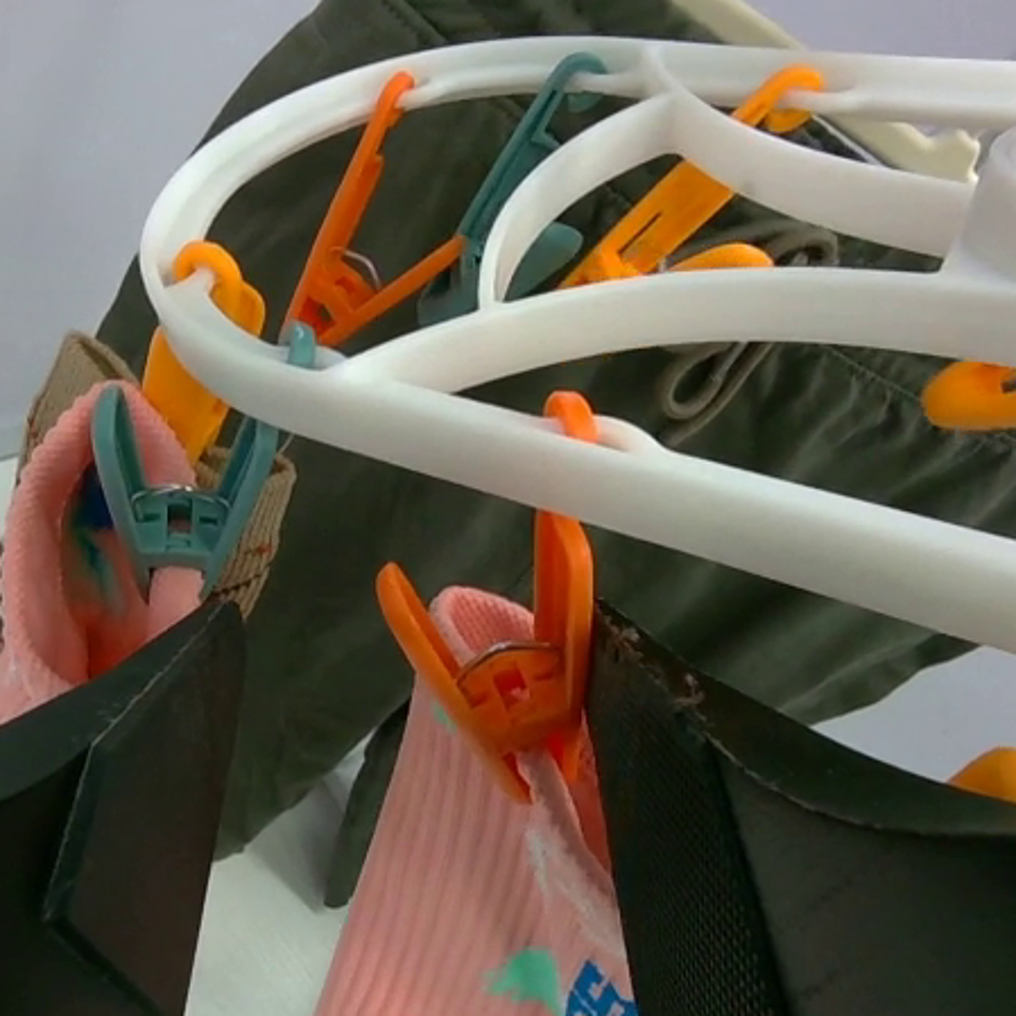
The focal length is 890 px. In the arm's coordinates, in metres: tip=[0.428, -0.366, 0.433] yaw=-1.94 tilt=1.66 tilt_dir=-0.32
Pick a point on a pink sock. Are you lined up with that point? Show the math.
Pink sock: at (71, 630)
Where the gripper would land if lowered vertically: (401, 622)
Error right in the image ~ -0.048 m
Error up in the image ~ 0.003 m
Image right, in the arm's axes = (cos(yaw), sin(yaw)) = (cos(-1.94), sin(-1.94)) = (-0.361, -0.933)
Image up, in the arm's axes = (-sin(yaw), cos(yaw)) = (0.933, -0.361)
Move = error right * image right + error up * image up = -0.048 * (-0.361, -0.933) + 0.003 * (0.933, -0.361) = (0.020, 0.044) m
Target = tip + move = (0.428, -0.366) + (0.020, 0.044) = (0.448, -0.322) m
Length of the move = sqrt(0.020**2 + 0.044**2) = 0.048 m
Lined up (within 0.02 m)? 0.048 >= 0.02, so no
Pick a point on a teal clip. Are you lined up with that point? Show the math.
Teal clip: at (170, 523)
Where the gripper would land if lowered vertically: (401, 622)
Error right in the image ~ -0.040 m
Error up in the image ~ 0.015 m
Image right, in the arm's axes = (cos(yaw), sin(yaw)) = (cos(-1.94), sin(-1.94)) = (-0.361, -0.933)
Image up, in the arm's axes = (-sin(yaw), cos(yaw)) = (0.933, -0.361)
Move = error right * image right + error up * image up = -0.040 * (-0.361, -0.933) + 0.015 * (0.933, -0.361) = (0.028, 0.032) m
Target = tip + move = (0.428, -0.366) + (0.028, 0.032) = (0.456, -0.334) m
Length of the move = sqrt(0.028**2 + 0.032**2) = 0.043 m
Lined up (within 0.02 m)? 0.043 >= 0.02, so no
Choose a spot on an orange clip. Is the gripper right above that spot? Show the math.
Orange clip: at (517, 698)
Where the gripper would land if lowered vertically: (401, 622)
Error right in the image ~ 0.016 m
Error up in the image ~ -0.014 m
Image right, in the arm's axes = (cos(yaw), sin(yaw)) = (cos(-1.94), sin(-1.94)) = (-0.361, -0.933)
Image up, in the arm's axes = (-sin(yaw), cos(yaw)) = (0.933, -0.361)
Move = error right * image right + error up * image up = 0.016 * (-0.361, -0.933) + (-0.014) * (0.933, -0.361) = (-0.019, -0.010) m
Target = tip + move = (0.428, -0.366) + (-0.019, -0.010) = (0.409, -0.376) m
Length of the move = sqrt((-0.019)**2 + (-0.010)**2) = 0.021 m
Lined up (within 0.02 m)? 0.021 >= 0.02, so no
